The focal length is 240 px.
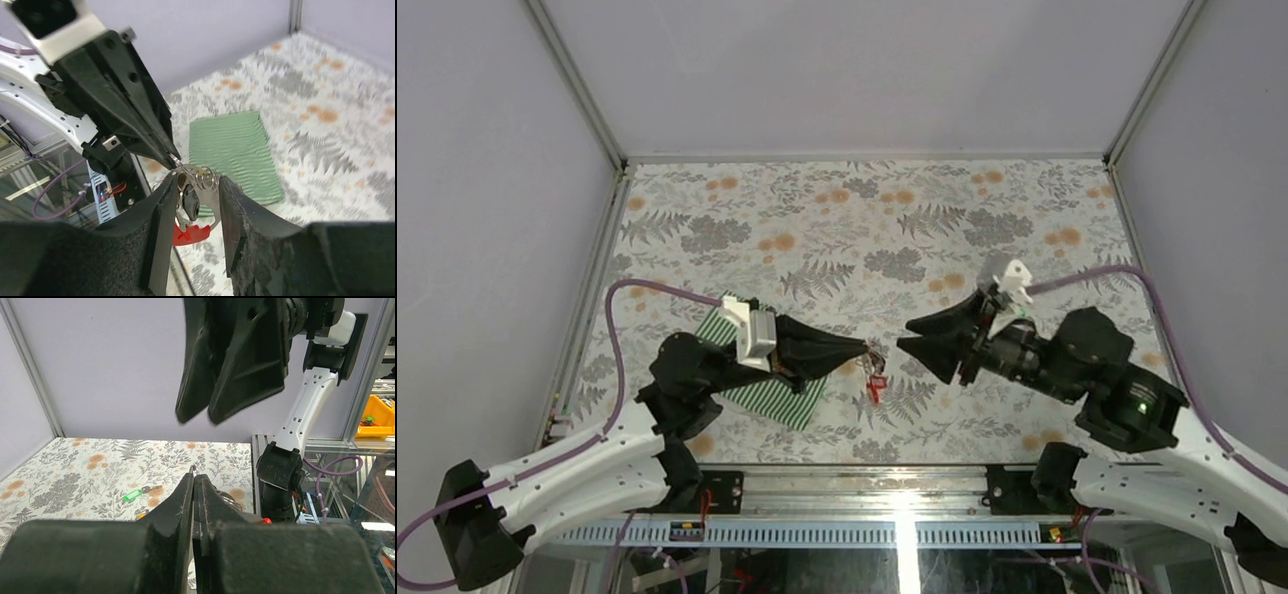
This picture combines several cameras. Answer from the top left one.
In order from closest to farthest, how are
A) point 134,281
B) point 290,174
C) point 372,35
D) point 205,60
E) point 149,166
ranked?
point 134,281 < point 290,174 < point 149,166 < point 372,35 < point 205,60

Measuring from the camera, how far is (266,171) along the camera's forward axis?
20.63 inches

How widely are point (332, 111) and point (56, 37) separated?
608mm

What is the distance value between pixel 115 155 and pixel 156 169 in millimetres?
125

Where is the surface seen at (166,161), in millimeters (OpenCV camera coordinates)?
(-26, 9, 191)

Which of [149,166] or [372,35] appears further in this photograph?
[372,35]

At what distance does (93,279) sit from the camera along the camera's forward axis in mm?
43

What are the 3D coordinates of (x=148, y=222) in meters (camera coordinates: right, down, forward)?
(-0.017, 0.024, 0.079)

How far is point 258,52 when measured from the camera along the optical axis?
0.830 m

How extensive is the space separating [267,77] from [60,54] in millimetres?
642

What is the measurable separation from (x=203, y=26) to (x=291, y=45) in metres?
0.308

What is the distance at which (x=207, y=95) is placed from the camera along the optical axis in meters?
0.742

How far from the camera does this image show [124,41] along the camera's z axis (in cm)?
21.7

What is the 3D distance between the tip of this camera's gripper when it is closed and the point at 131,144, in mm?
115

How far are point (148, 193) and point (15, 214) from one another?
0.368m

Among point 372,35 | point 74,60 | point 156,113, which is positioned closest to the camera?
point 74,60

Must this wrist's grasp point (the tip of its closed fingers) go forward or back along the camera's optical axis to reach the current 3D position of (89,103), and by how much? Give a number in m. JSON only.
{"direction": "forward", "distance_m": 0.065}

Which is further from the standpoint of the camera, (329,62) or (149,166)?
(329,62)

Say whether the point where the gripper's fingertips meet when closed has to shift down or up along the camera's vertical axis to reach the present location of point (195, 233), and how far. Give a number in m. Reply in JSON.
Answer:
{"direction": "down", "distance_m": 0.065}

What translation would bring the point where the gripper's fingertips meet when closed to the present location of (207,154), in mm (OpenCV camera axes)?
(20, -10, 437)

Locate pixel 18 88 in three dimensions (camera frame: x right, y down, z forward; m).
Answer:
(-0.333, -0.114, 0.440)

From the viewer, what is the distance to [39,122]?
2.396 feet

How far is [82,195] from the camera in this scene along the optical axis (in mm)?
595

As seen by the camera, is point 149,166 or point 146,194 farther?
point 149,166

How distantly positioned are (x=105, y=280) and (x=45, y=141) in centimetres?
85.5

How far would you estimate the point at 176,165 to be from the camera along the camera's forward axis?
19.2 cm

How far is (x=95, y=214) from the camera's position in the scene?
0.561 meters
